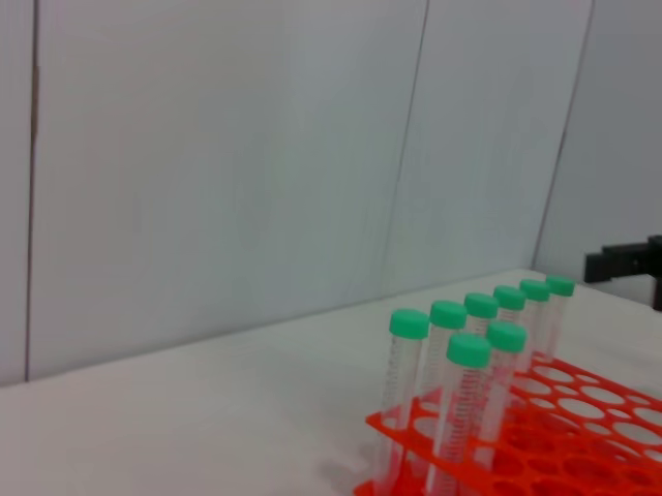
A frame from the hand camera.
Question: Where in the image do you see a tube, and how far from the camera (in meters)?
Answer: (x=502, y=372), 0.351 m

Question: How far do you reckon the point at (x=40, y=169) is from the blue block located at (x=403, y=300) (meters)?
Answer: Not found.

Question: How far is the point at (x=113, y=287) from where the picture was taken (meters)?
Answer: 0.474 m.

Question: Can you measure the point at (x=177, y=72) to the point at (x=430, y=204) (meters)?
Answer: 0.362 m.

